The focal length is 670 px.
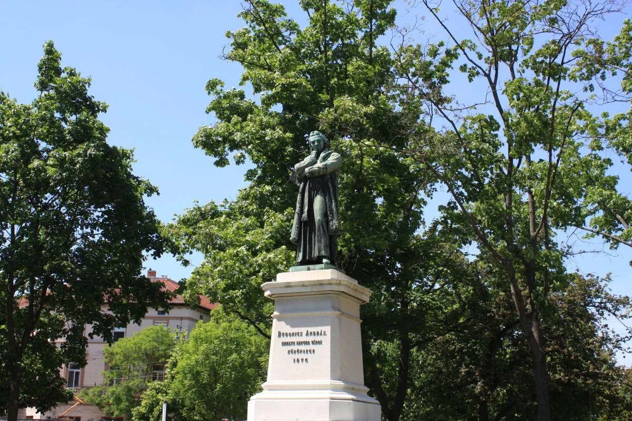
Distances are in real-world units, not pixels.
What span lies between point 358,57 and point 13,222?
40.2 ft

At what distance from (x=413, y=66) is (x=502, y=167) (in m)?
4.10

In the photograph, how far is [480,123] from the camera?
20062 millimetres

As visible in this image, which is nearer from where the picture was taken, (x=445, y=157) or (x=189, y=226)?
(x=445, y=157)

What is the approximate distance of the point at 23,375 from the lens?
74.3 feet

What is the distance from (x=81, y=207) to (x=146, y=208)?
8.57 ft

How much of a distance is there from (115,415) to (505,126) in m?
39.3

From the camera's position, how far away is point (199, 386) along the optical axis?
35188 millimetres

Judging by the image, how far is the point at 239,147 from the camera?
19.8 metres

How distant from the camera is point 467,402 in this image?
24812mm

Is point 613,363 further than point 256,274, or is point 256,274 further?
point 613,363

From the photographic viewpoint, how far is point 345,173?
60.2ft

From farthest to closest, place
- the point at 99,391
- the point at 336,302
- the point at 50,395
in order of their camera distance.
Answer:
the point at 99,391, the point at 50,395, the point at 336,302

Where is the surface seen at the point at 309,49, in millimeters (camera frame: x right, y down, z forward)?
(-206, -5035, 20812)

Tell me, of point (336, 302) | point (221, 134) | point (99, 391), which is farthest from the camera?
point (99, 391)

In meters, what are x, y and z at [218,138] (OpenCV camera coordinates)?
(-3.03, -2.26, 20.72)

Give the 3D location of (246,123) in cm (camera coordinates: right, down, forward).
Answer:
(-203, -256, 1952)

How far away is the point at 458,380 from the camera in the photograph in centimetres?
2520

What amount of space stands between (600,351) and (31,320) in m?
19.5

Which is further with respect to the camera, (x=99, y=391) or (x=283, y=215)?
(x=99, y=391)

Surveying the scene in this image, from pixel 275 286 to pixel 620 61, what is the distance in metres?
14.3

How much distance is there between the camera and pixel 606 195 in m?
22.0

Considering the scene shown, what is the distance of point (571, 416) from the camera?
80.7ft
